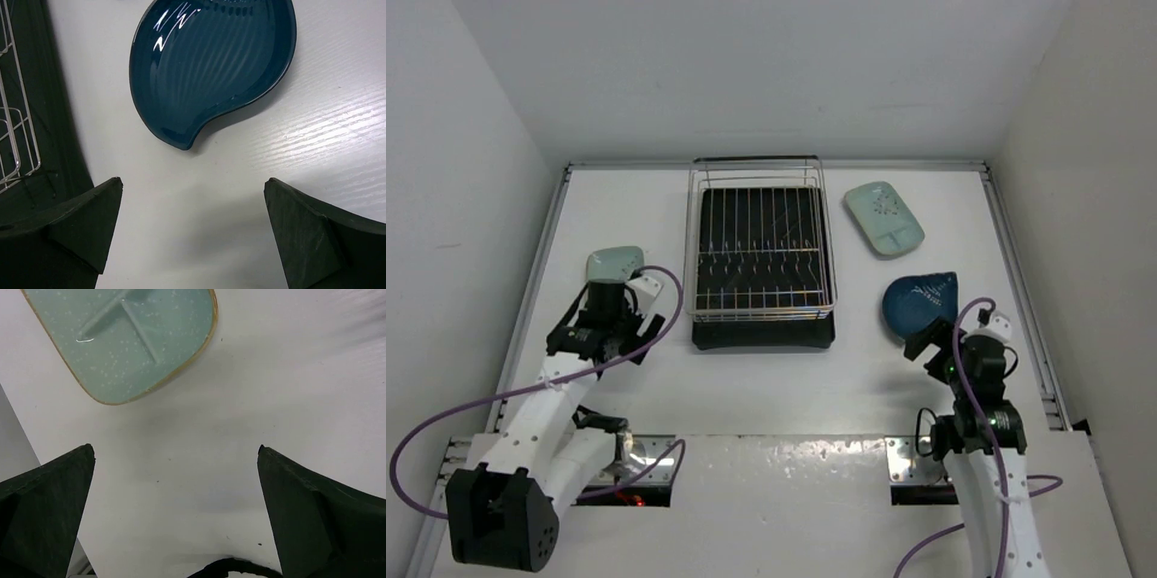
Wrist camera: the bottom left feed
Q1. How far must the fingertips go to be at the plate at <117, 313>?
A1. 0.141 metres

